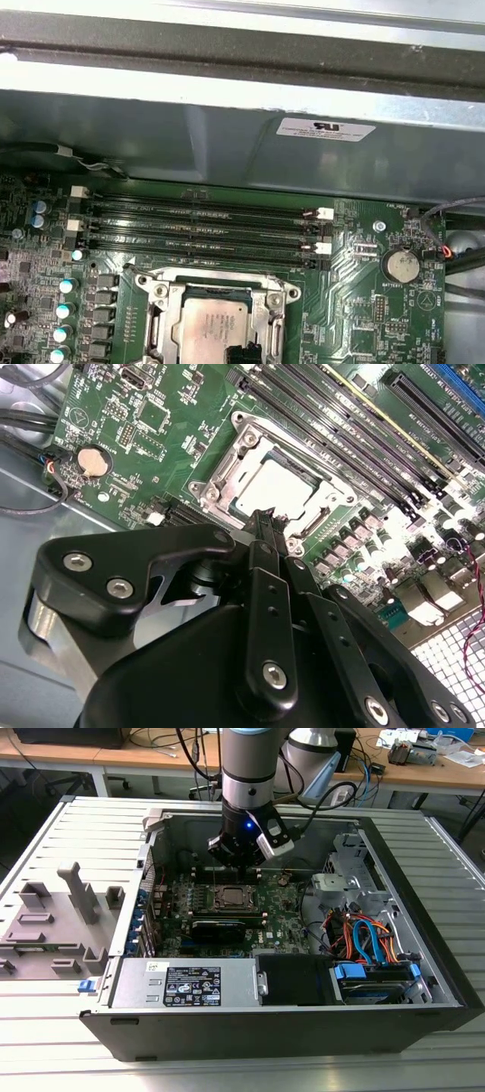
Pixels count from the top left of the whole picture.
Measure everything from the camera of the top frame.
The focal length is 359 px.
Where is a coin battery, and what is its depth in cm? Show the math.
Location: (398, 265)
Opposite edges: (381, 265), (419, 265)
Apparent span = 419 - 381 = 38 px
Physical span ≈ 2.3 cm
Distance = focal length × physical span / apparent span = 359 × 2.3 / 38 = 21.7 cm
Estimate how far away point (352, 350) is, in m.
0.219
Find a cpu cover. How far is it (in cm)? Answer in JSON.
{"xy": [154, 324], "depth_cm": 21.5}
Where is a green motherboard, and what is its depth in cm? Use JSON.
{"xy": [360, 306], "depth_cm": 22.2}
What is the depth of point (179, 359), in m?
0.211
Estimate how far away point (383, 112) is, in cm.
8.1
